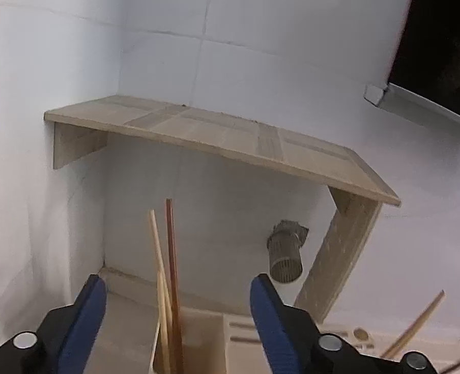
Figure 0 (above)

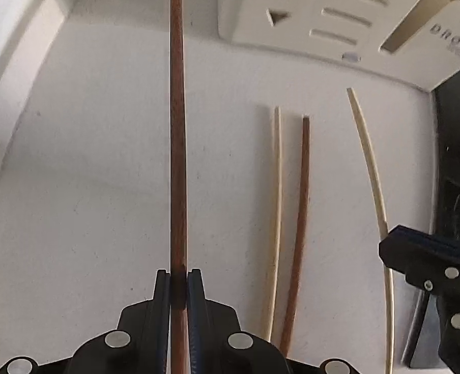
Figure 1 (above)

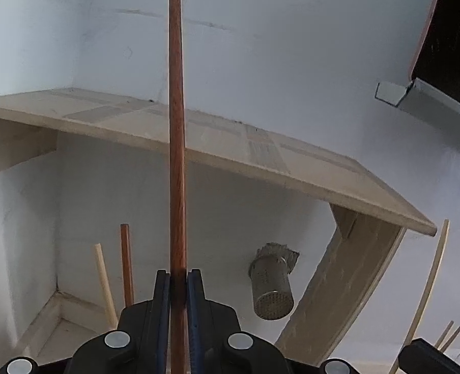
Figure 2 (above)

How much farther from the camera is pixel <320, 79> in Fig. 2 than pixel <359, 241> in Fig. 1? 2.5 inches
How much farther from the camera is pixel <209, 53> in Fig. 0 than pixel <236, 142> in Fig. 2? 5.4 inches
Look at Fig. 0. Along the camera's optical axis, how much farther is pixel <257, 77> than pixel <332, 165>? about 3.3 inches
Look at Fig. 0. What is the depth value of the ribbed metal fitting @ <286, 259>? about 13.7 inches
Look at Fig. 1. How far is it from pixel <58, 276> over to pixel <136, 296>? about 2.0 inches
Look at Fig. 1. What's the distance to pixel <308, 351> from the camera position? about 7.4 inches
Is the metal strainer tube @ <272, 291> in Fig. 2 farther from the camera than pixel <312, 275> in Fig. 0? no
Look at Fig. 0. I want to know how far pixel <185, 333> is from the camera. about 10.1 inches
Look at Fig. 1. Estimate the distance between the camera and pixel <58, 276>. about 6.6 inches
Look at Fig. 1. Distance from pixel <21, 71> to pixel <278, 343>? about 10.5 inches
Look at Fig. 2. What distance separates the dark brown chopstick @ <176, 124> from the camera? about 4.7 inches
